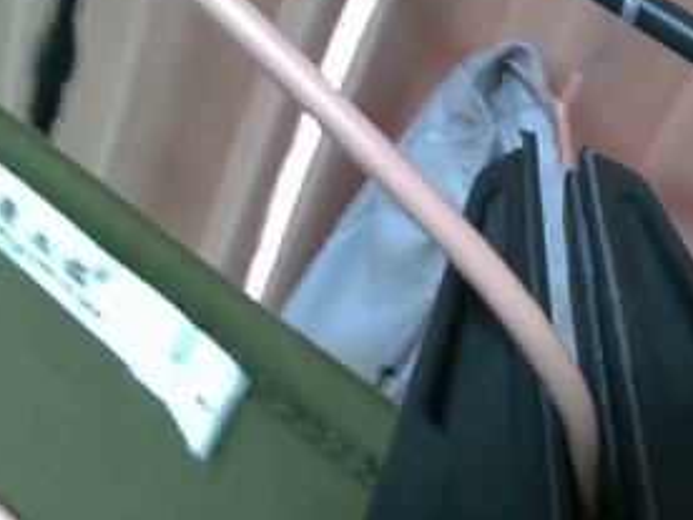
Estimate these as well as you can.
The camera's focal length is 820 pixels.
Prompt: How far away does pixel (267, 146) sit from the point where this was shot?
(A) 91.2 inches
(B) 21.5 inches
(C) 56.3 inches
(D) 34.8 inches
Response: (D)

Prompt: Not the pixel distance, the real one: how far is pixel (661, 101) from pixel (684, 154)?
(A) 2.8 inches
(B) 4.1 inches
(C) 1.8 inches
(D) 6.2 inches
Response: (C)

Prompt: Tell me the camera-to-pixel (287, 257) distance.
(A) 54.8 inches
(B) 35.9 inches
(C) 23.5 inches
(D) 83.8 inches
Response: (B)

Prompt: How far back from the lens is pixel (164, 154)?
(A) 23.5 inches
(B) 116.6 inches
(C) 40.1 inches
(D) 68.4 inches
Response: (C)

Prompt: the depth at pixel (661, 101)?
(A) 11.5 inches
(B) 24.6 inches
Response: (B)

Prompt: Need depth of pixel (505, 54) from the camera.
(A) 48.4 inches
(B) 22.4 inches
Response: (B)

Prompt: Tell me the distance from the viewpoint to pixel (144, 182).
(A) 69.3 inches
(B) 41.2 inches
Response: (B)

